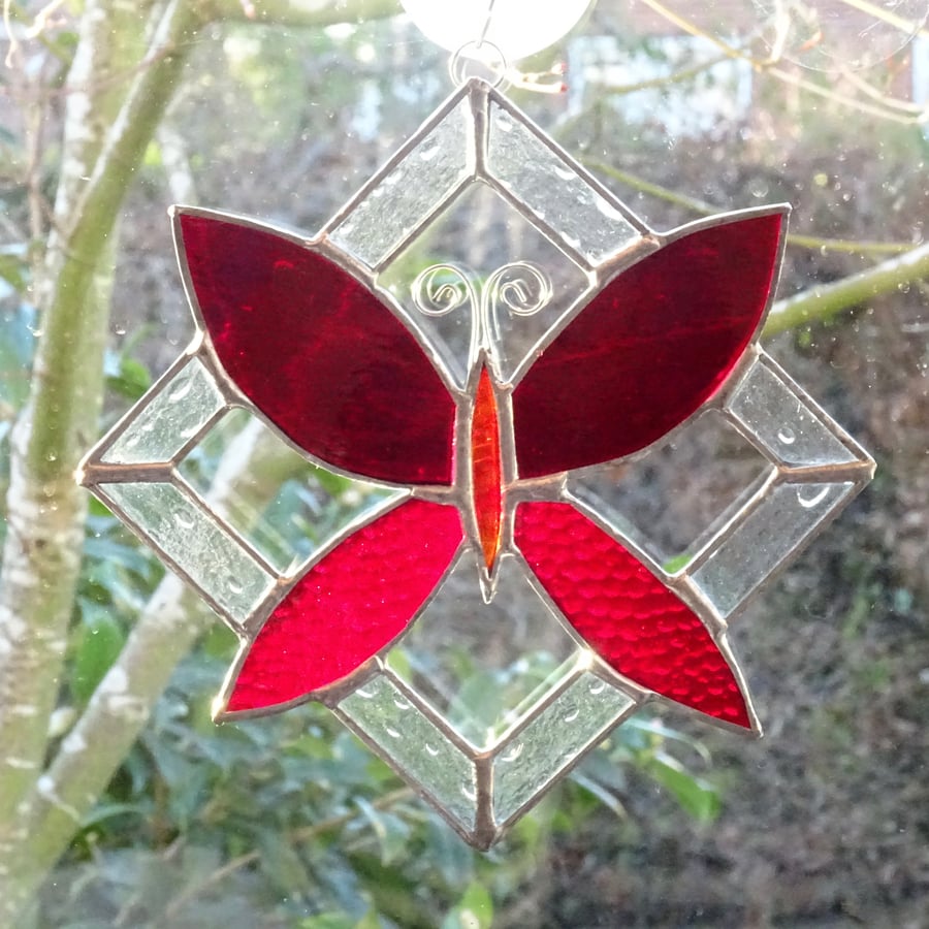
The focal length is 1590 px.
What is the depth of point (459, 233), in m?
0.351
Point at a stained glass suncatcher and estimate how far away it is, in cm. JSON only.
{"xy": [479, 452], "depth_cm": 33.8}
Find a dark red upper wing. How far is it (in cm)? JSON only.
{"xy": [318, 352], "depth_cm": 33.5}
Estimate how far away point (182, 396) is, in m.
0.341
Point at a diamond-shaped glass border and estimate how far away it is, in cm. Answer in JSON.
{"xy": [582, 681], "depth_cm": 35.3}
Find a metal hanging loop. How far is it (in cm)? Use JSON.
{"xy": [479, 59], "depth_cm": 34.8}
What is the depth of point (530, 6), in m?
0.344
